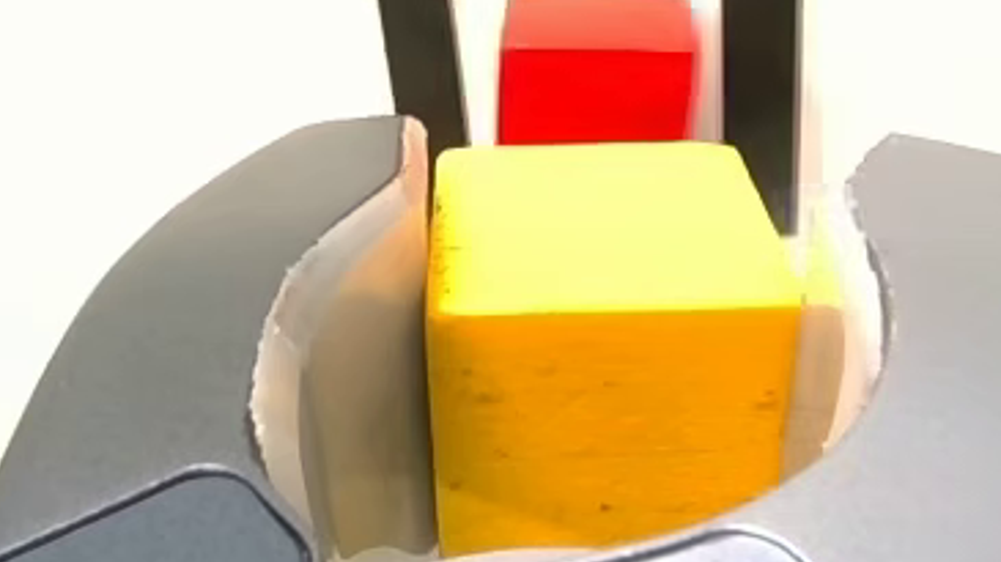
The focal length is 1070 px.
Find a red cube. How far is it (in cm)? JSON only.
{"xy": [596, 61], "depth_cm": 21.5}
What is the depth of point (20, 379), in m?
0.33
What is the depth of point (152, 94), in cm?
27.4
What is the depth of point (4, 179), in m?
0.29
